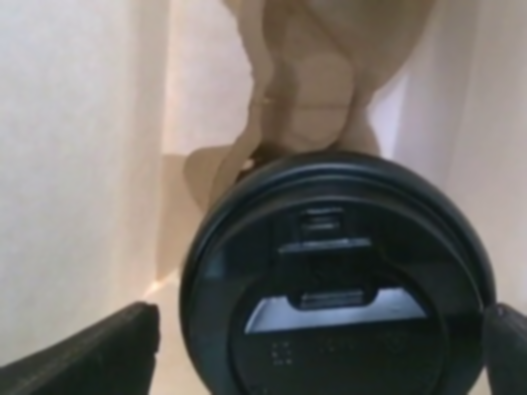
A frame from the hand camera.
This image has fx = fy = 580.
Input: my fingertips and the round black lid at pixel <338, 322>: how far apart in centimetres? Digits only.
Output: 0.9
